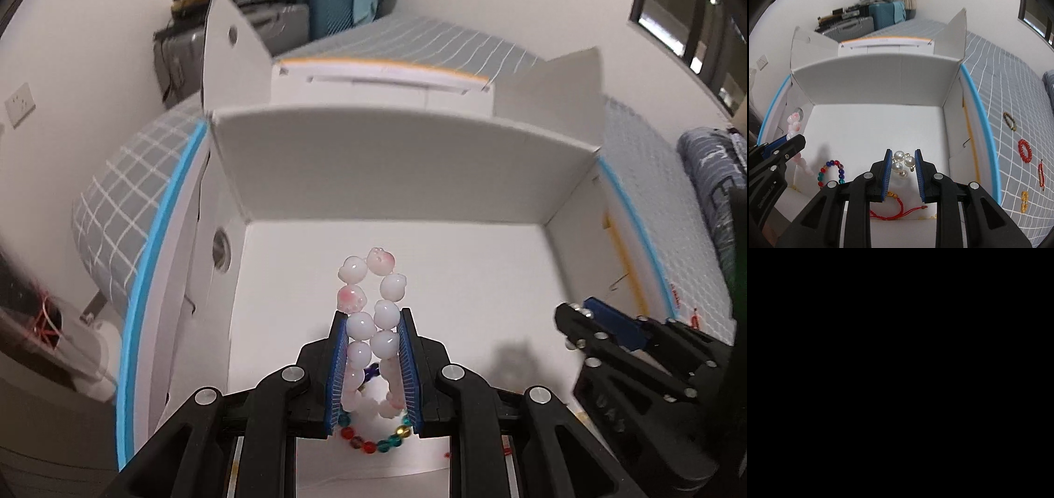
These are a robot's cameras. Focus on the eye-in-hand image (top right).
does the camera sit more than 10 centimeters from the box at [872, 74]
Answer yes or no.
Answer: yes
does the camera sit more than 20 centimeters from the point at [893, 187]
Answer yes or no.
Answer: no
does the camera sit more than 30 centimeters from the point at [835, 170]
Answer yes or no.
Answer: no
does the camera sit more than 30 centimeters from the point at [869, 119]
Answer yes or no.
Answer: no
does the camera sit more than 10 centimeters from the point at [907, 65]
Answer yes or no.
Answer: yes
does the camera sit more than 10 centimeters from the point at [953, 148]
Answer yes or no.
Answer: yes
